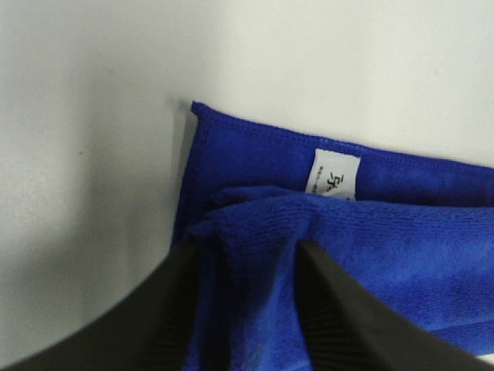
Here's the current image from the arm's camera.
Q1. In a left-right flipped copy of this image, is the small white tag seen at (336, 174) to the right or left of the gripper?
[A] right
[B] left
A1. [B] left

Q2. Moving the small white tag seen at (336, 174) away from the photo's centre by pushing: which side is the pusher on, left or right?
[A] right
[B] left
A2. [B] left

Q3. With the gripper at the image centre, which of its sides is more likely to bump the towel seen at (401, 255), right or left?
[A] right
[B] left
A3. [A] right

